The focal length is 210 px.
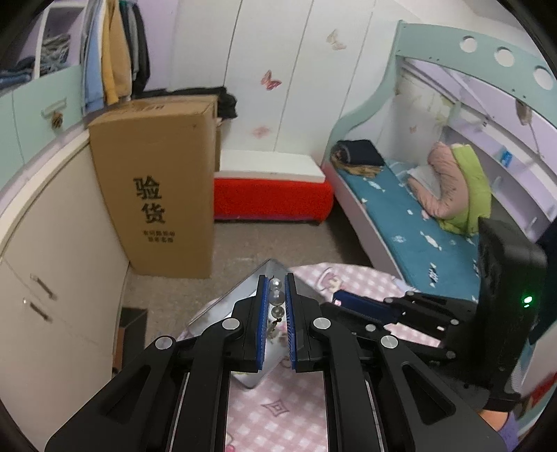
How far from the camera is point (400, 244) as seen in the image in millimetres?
909

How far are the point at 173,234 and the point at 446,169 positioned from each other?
1.684 metres

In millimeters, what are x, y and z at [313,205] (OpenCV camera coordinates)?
(248, -167, 1365)

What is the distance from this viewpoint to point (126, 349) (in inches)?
28.17

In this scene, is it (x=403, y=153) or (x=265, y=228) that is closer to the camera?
(x=265, y=228)

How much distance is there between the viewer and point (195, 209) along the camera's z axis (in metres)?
0.787

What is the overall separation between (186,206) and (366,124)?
4.468 feet

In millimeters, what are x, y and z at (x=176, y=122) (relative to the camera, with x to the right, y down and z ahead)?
(-288, -321, 526)

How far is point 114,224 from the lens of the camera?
0.752 m

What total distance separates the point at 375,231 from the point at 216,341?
3.498 ft

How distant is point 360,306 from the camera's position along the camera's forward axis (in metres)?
0.159

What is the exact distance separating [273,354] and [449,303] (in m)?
0.213

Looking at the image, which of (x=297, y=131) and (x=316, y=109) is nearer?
(x=316, y=109)

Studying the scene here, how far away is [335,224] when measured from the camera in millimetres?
1580

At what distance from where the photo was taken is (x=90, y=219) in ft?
1.888

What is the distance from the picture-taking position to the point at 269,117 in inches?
49.17

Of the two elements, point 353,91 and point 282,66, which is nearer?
point 282,66
